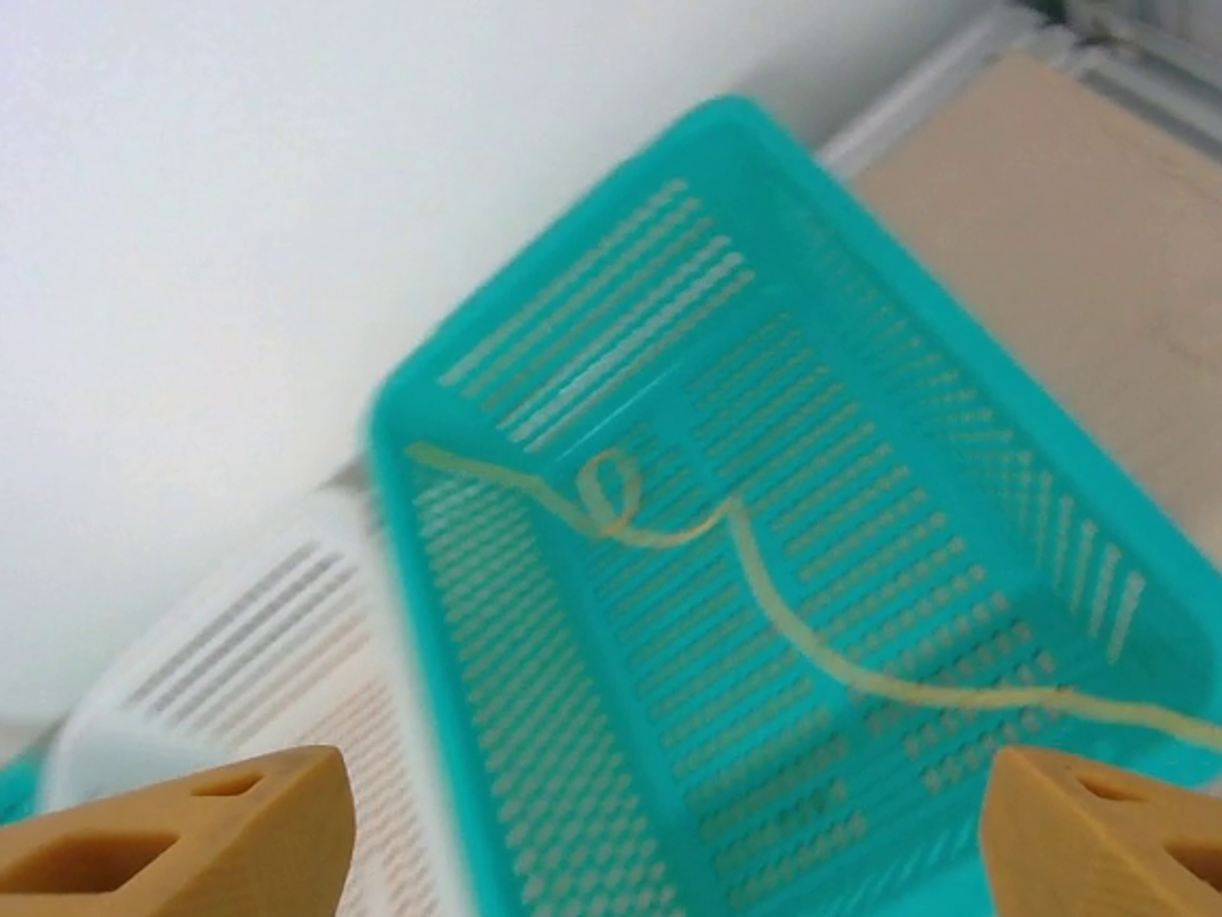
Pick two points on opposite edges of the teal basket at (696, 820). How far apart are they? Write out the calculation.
Physical size ≈ 26.0 cm
Opposite edges: (471, 869), (1025, 376)
Size in the image = √((1025 − 471)² + (869 − 376)²) = 742 px
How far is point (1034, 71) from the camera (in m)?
0.447
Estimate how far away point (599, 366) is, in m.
0.475
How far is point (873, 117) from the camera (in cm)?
50.8
